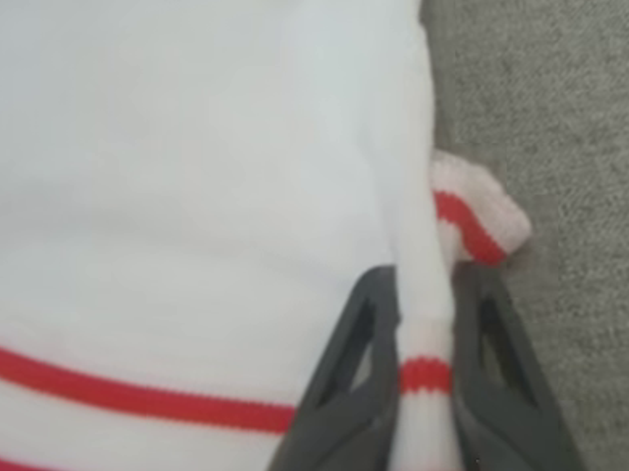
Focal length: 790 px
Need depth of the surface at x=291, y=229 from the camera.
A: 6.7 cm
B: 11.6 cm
B
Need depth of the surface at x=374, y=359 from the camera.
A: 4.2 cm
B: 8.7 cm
B
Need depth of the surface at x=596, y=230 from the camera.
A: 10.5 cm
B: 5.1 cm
A
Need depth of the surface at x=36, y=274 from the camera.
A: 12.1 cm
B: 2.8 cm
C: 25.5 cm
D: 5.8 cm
A
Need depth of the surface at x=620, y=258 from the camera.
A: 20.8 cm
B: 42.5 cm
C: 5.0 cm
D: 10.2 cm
D
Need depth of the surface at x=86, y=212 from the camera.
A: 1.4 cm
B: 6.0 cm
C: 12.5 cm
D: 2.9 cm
C
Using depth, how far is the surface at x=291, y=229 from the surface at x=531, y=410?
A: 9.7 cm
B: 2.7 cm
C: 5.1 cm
C
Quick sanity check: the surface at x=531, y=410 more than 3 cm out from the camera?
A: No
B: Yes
B
